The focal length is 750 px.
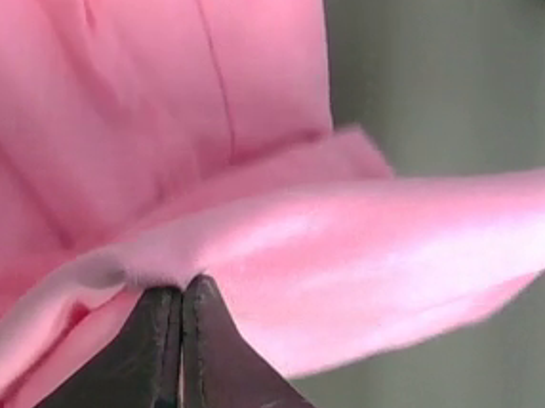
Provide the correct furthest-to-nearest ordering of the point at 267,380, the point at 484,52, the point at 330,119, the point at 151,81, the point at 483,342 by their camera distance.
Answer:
1. the point at 483,342
2. the point at 484,52
3. the point at 330,119
4. the point at 151,81
5. the point at 267,380

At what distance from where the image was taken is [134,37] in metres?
0.295

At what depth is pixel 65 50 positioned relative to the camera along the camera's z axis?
0.273 metres

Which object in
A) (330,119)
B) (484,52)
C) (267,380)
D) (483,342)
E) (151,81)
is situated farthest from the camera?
(483,342)

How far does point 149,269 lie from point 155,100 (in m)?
0.175

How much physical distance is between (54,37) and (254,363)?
0.204 metres

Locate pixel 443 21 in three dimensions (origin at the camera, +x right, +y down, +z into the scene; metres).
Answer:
(0.097, -0.105, 0.444)

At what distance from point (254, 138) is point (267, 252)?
180 mm

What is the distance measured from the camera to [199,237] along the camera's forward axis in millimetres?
154

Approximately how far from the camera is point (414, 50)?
0.429 meters

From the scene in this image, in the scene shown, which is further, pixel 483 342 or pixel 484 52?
pixel 483 342

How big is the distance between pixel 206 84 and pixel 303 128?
2.49 inches

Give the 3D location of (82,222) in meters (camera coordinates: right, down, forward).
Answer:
(-0.074, 0.007, 0.284)

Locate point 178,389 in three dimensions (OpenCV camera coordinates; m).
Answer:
(-0.012, 0.022, 0.089)

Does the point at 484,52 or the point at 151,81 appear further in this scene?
the point at 484,52

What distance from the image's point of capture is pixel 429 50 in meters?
0.440

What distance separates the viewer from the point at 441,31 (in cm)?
44.4

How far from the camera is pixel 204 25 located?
317 mm

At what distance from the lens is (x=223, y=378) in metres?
0.091

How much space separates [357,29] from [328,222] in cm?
22.8

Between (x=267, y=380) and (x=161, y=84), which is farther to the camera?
(x=161, y=84)

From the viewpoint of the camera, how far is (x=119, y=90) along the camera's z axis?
0.954 feet

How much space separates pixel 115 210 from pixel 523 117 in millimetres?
333
